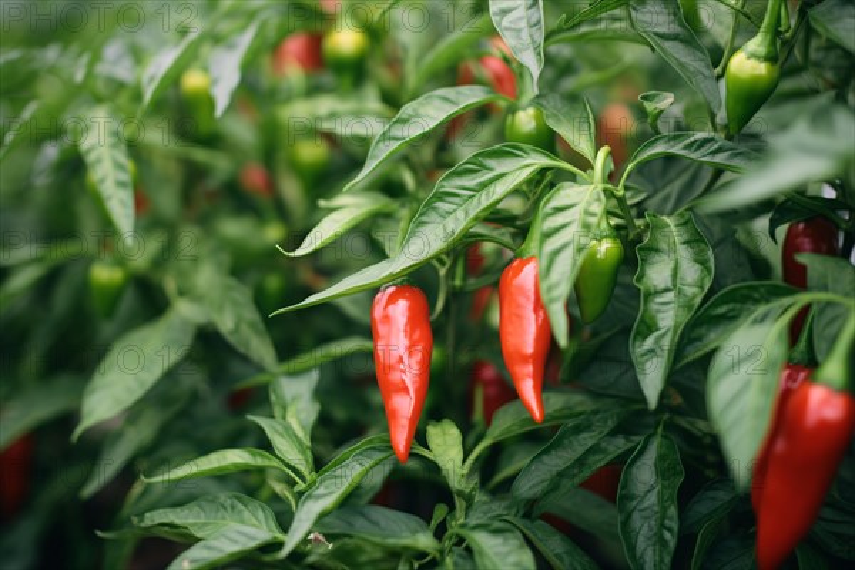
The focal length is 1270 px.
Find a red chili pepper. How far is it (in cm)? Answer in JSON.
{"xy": [402, 359], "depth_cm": 51.2}
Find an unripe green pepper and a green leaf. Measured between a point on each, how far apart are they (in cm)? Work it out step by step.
Unripe green pepper: pixel (599, 274), depth ~ 47.8 cm
Green leaf: pixel (448, 215), depth ~ 47.9 cm
Gap in the image plane ~ 6.1 cm
Depth gap = 47.9 - 47.8 = 0.1 cm
Total distance = sqrt(gap in the image plane**2 + depth gap**2) = sqrt(6.1**2 + 0.1**2) = 6.1 cm
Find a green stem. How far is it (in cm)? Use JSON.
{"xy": [805, 344], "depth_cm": 47.7}
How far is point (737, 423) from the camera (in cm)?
41.6
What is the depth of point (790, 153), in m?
0.38
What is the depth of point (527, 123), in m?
0.54
